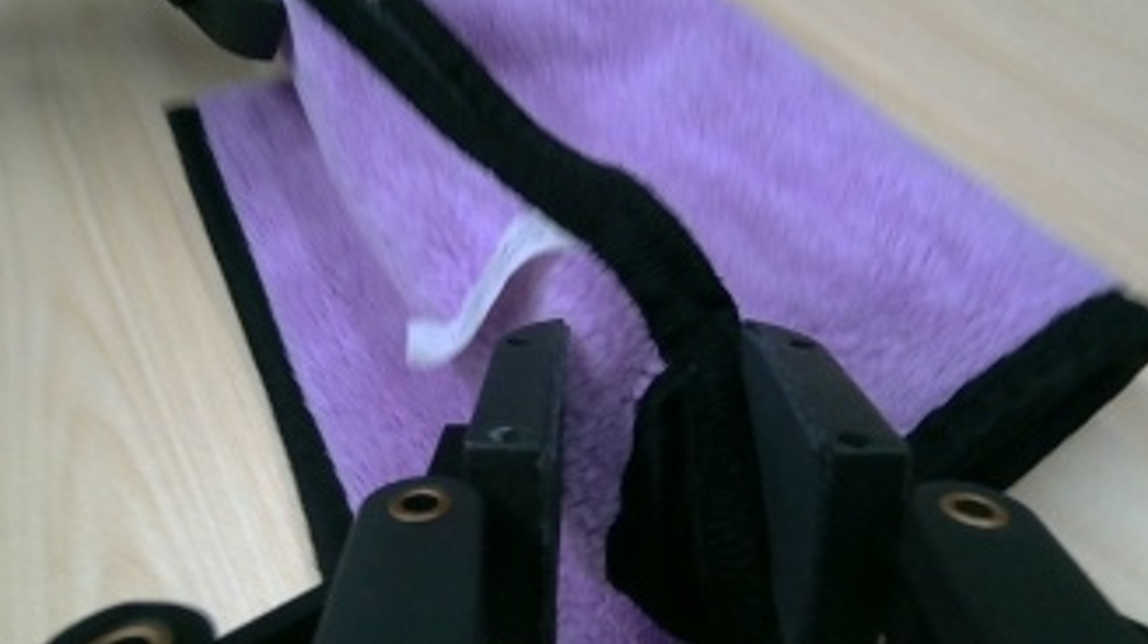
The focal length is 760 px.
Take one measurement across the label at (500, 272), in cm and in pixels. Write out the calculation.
True size ~ 4.0 cm
Edge pixels: (406, 361), (552, 224)
Size in the image = sqrt((552 - 406)**2 + (361 - 224)**2) = 200 px
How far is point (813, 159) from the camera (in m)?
0.178
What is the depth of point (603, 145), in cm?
19.2
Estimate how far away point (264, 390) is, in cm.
17.4
